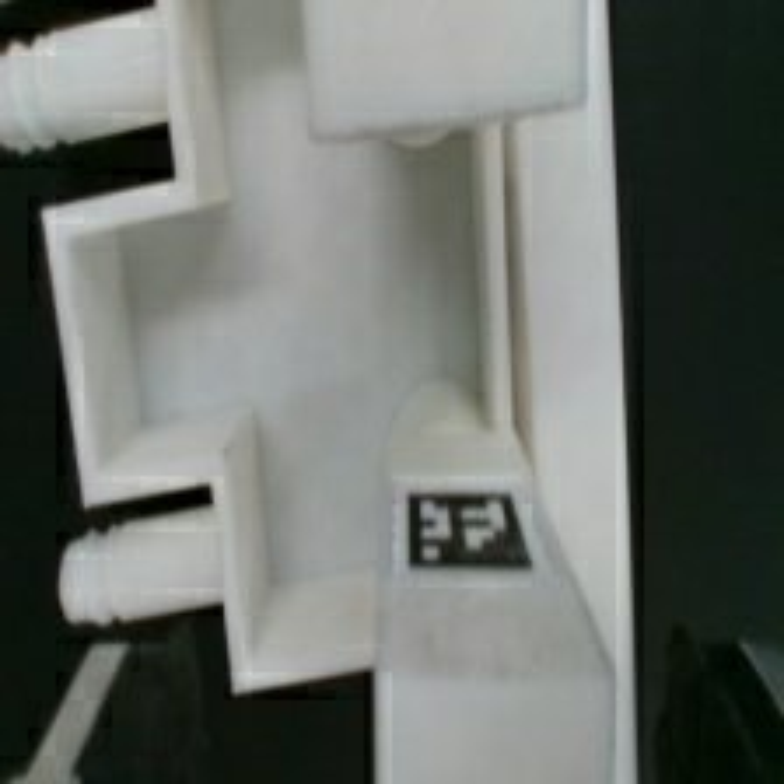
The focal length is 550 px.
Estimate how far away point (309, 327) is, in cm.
15.4
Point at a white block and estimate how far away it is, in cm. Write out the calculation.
Location: (379, 68)
Edge pixels: (309, 68), (582, 68)
Apparent size = 582 − 309 = 273 px
Actual size ≈ 3.0 cm
Distance = focal length × actual size / apparent size = 550 × 3.0 / 273 = 6.0 cm
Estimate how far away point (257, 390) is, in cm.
15.6
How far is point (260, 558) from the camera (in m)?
0.156
